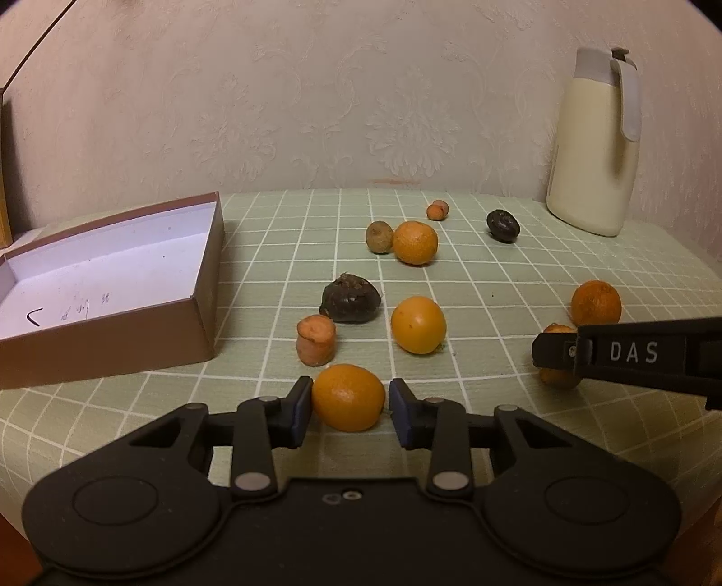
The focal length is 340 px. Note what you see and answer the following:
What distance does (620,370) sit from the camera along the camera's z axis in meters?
0.086

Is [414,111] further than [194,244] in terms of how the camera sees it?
Yes

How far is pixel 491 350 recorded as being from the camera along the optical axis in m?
0.202

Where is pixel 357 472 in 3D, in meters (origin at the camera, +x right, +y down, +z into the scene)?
(0.001, 0.075, 0.138)

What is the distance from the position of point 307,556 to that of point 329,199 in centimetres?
41.6

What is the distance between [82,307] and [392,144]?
439 millimetres

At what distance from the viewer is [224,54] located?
354 millimetres

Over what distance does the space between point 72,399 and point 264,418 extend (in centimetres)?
17.2

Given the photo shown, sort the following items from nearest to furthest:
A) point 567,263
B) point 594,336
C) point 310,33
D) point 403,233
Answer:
point 594,336
point 403,233
point 567,263
point 310,33

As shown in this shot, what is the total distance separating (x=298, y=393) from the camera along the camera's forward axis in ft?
0.420

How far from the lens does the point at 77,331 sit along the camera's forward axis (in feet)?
0.484

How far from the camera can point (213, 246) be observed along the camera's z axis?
248mm

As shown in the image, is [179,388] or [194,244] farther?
[194,244]

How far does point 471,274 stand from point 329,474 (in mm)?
207

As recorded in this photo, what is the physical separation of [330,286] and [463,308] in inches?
3.85

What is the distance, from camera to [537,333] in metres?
0.215

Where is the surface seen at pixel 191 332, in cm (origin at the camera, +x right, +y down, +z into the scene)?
(-9.2, 1.5, 17.5)

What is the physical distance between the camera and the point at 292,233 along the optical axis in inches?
13.41

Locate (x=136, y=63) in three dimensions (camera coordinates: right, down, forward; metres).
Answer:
(-0.340, -0.377, 0.335)

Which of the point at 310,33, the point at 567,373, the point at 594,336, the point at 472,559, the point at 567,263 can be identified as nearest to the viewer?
the point at 472,559

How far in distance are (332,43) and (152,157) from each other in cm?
32.7

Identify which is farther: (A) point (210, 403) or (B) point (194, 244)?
(B) point (194, 244)

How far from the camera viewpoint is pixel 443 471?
0.064 meters
